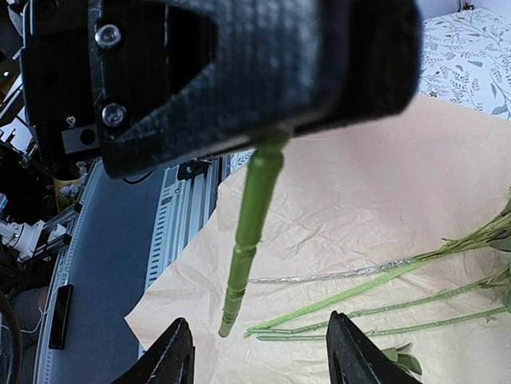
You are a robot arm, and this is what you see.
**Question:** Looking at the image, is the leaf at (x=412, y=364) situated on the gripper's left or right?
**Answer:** Right

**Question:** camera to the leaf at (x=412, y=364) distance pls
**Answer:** 18.8 cm

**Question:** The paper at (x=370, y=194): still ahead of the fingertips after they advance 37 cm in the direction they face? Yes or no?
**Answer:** No

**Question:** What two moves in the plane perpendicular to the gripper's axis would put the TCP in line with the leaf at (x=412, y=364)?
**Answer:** Right 14.3 cm; down 13.9 cm

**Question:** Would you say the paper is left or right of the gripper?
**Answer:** Right

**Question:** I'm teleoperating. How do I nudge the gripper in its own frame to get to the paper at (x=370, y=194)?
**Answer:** Right 13.6 cm; down 4.8 cm; forward 21.5 cm

